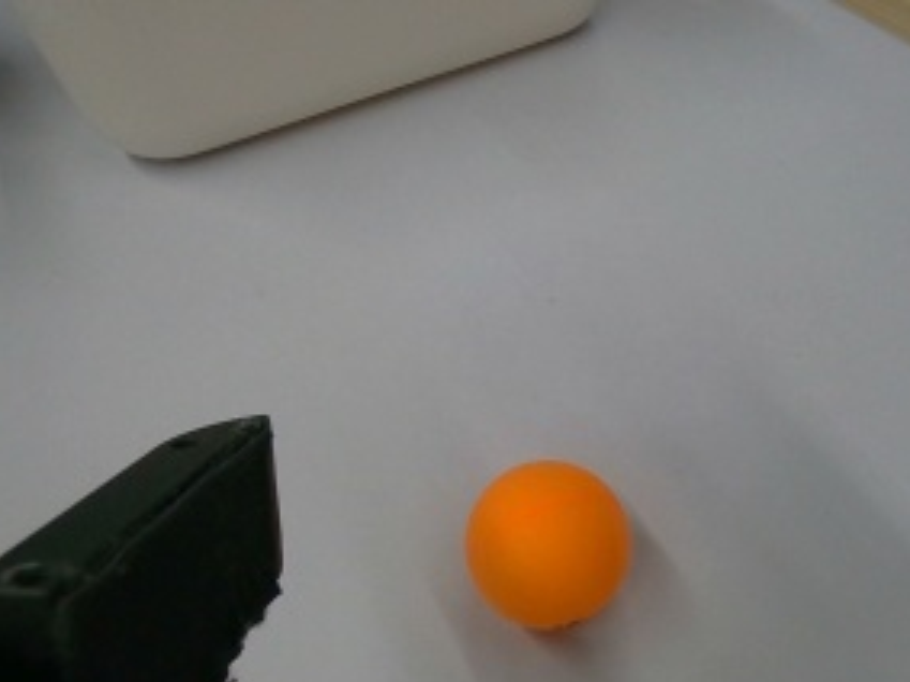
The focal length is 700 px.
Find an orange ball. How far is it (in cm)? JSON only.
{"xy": [548, 535], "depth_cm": 15.4}
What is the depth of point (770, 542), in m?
0.187
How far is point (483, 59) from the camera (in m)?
0.329
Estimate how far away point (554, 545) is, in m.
0.154
